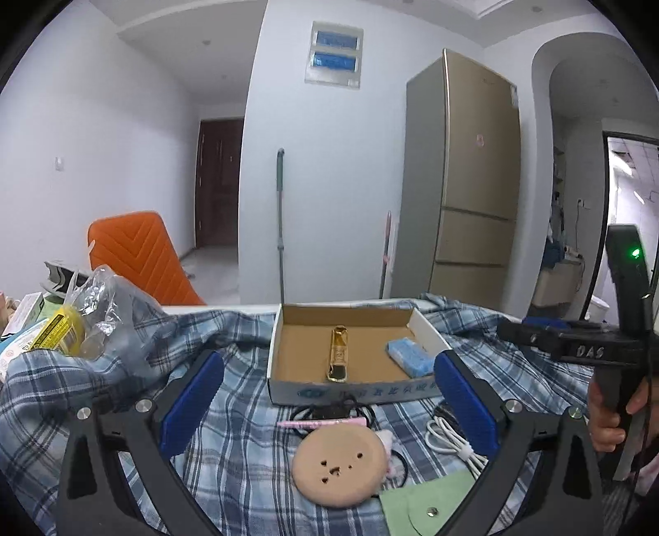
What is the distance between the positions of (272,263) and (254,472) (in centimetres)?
134.7

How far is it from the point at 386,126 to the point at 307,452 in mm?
1580

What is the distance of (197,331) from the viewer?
29.0 centimetres

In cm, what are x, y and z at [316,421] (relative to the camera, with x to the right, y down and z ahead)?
(-1.3, 13.9, 21.7)

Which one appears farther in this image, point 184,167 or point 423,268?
point 184,167

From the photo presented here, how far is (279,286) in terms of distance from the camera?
151.1 centimetres

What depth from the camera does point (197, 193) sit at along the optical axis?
11.649 feet

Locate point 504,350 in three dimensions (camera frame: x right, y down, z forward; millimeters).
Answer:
(306, 127, 353)

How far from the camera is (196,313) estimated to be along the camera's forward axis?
0.305 m

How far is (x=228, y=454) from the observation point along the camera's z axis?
182mm

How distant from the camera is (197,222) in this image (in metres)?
3.697

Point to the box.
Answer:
(284,330)

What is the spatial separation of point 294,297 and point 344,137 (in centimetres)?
100.5

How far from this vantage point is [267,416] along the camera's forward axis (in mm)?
242

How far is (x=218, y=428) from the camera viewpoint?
0.208 m

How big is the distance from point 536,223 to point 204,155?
428.9 centimetres

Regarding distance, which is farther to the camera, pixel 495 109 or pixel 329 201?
pixel 329 201

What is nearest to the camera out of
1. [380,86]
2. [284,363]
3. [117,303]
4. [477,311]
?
[117,303]
